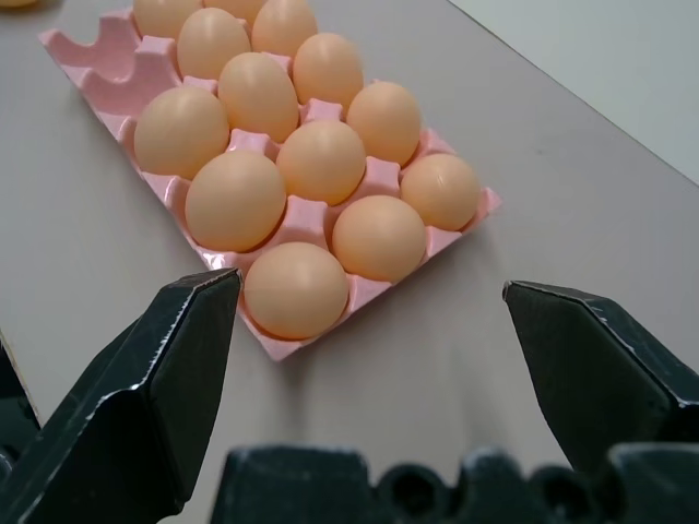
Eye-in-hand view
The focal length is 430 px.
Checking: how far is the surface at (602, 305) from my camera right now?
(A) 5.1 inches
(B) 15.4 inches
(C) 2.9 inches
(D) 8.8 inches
(C)
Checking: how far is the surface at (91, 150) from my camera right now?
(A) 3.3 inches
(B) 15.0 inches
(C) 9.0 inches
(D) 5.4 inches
(C)
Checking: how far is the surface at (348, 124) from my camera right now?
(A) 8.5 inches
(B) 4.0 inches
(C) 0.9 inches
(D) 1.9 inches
(A)
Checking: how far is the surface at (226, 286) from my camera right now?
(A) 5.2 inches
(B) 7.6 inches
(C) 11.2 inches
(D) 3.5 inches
(D)
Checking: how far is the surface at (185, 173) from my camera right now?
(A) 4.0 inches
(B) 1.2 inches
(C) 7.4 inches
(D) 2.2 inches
(C)
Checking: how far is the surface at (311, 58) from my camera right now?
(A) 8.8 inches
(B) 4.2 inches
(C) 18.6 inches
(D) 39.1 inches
(A)
